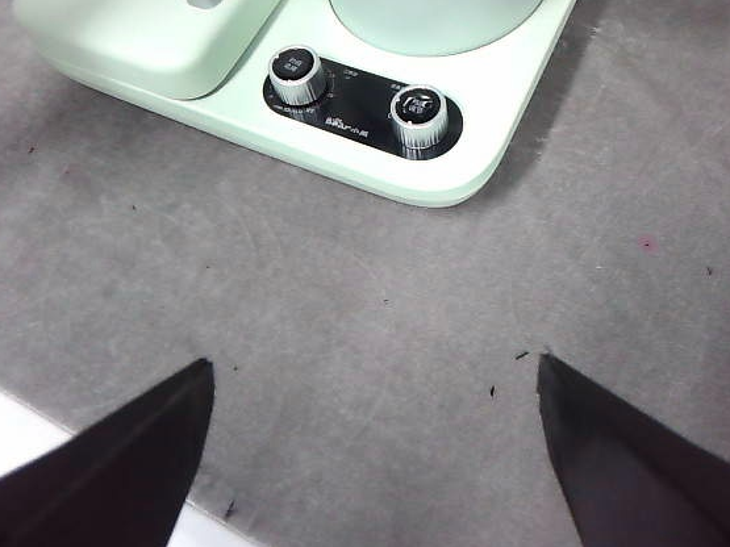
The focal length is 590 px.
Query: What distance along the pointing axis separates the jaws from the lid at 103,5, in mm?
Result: 316 millimetres
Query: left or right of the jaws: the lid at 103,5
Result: Left
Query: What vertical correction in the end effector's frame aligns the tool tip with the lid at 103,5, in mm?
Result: Up by 71 millimetres
